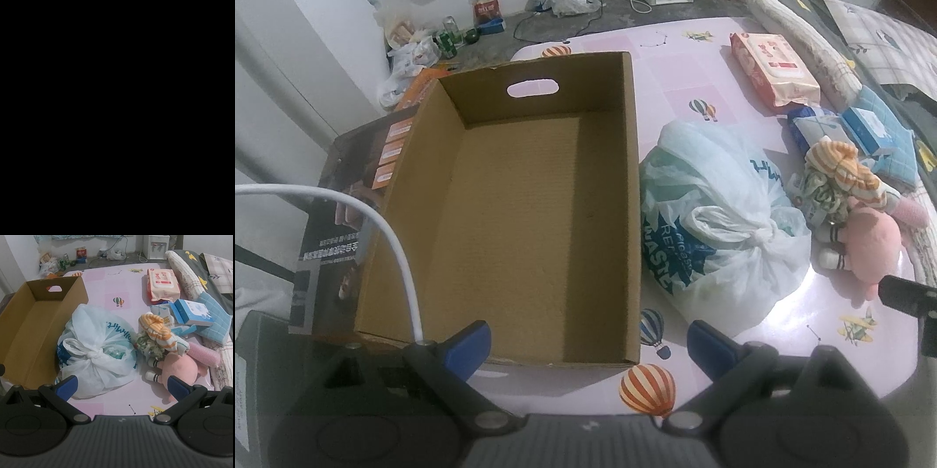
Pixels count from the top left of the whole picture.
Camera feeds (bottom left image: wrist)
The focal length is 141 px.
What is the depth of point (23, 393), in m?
0.070
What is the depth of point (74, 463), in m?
0.032
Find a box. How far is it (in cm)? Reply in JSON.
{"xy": [26, 334], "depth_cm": 43.7}
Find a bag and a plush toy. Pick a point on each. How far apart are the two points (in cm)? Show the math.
Bag: pixel (98, 349), depth ~ 29.7 cm
Plush toy: pixel (178, 370), depth ~ 30.0 cm
Offset across the image ~ 18.7 cm
Depth offset = 30.0 - 29.7 = 0.3 cm
Straight-line distance = sqrt(offset across the image**2 + depth offset**2) = sqrt(18.7**2 + 0.3**2) = 18.7 cm
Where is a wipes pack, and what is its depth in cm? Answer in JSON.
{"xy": [163, 284], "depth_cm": 48.3}
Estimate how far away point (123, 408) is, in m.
0.333
